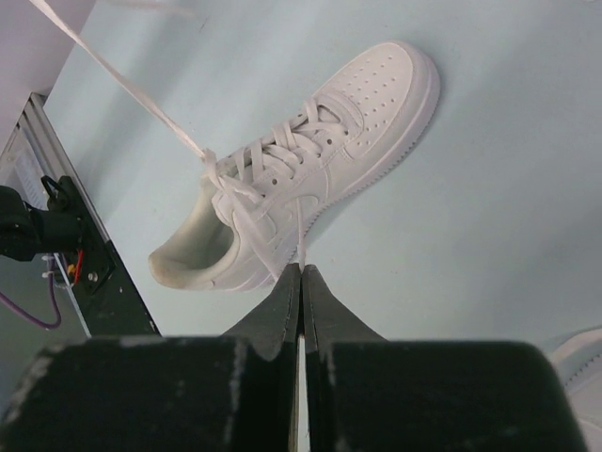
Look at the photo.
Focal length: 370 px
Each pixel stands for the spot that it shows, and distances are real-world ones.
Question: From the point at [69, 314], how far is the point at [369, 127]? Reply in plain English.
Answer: The distance separating the point at [69, 314] and the point at [369, 127] is roughly 55.5cm.

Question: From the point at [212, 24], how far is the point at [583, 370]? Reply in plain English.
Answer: The distance separating the point at [212, 24] and the point at [583, 370] is roughly 49.6cm.

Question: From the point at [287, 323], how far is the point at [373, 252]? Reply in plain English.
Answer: The distance separating the point at [287, 323] and the point at [373, 252] is roughly 25.1cm.

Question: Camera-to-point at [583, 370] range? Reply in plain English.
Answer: In this image, the depth of the point at [583, 370] is roughly 23.5cm.

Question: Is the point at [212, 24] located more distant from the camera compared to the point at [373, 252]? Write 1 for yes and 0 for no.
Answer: 1

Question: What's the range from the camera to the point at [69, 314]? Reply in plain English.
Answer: Along the camera's viewing axis, the point at [69, 314] is 57.2cm out.

